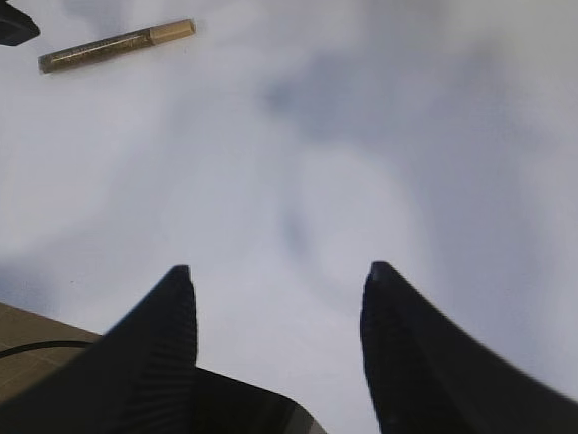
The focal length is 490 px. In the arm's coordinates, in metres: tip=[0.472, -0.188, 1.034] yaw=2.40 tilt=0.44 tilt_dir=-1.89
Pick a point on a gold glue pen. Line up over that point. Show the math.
Gold glue pen: at (103, 50)
Going straight down, the gripper lands at: (331, 200)
Offset right in the image ≈ -0.177 m
Offset up in the image ≈ 0.113 m
Image right, in the arm's axes = (cos(yaw), sin(yaw)) = (cos(2.40), sin(2.40)) = (-0.737, 0.675)
Image up, in the arm's axes = (-sin(yaw), cos(yaw)) = (-0.675, -0.737)
Move = offset right * image right + offset up * image up = -0.177 * (-0.737, 0.675) + 0.113 * (-0.675, -0.737) = (0.054, -0.203) m
Goal = tip + move = (0.472, -0.188) + (0.054, -0.203) = (0.526, -0.391) m
Length of the move = sqrt(0.054^2 + (-0.203)^2) = 0.210 m
Lined up already (within 0.02 m)? 0.210 >= 0.02, so no
